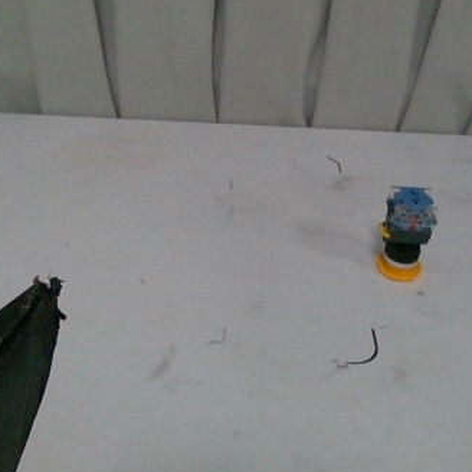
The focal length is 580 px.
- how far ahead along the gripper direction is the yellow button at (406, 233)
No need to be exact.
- ~0.29 m
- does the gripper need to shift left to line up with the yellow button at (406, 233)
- Nope
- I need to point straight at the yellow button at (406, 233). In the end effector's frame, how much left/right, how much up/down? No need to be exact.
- Right 0.13 m and down 0.21 m
